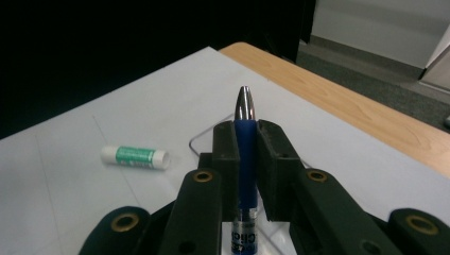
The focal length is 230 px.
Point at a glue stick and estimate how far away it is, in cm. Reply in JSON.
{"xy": [134, 156], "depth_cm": 31.4}
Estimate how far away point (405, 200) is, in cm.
25.4
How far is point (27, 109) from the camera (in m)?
0.551
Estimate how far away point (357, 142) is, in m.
0.316
